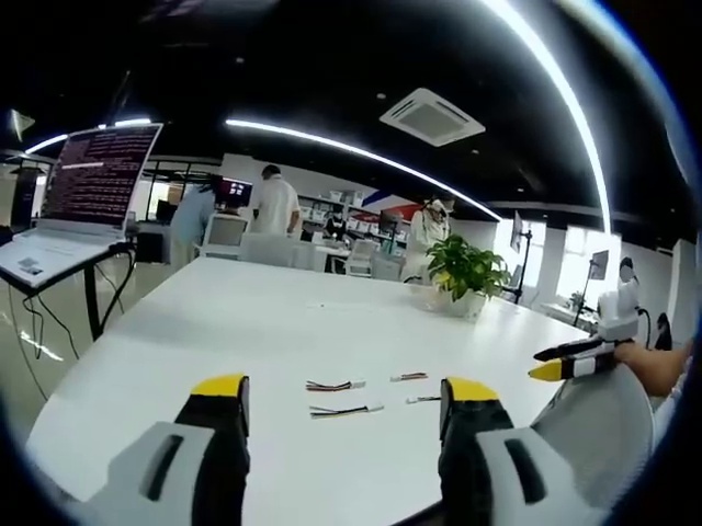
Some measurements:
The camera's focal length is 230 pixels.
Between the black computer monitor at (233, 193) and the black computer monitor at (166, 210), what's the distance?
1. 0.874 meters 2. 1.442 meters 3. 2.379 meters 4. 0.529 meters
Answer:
3
